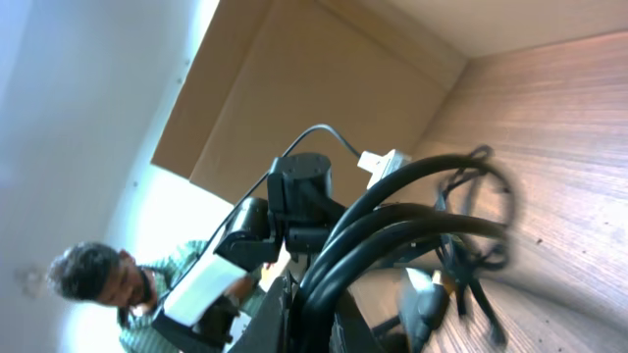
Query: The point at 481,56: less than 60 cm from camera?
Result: no
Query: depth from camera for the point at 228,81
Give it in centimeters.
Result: It's 97.2 cm away.
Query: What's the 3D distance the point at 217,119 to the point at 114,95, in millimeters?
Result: They're about 1646 mm apart.
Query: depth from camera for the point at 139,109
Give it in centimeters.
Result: Estimated at 223.7 cm.
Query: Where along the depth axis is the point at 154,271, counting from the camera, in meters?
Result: 1.069 m, roughly.
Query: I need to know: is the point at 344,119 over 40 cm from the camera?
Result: yes
